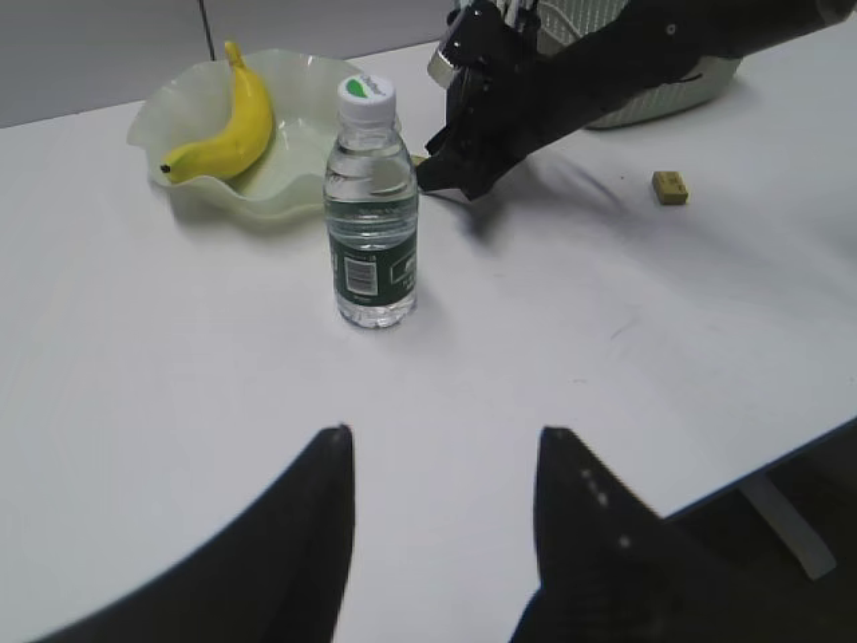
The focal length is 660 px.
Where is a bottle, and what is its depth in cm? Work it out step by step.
Location: (370, 180)
Edges: (324, 201), (417, 201)
Apparent size = 417 − 324 = 93 px
True size ≈ 5.6 cm
Distance = focal length × true size / apparent size = 660 × 5.6 / 93 = 39.7 cm
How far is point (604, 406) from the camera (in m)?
0.42
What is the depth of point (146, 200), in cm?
55.2
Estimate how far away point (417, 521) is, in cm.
36.7
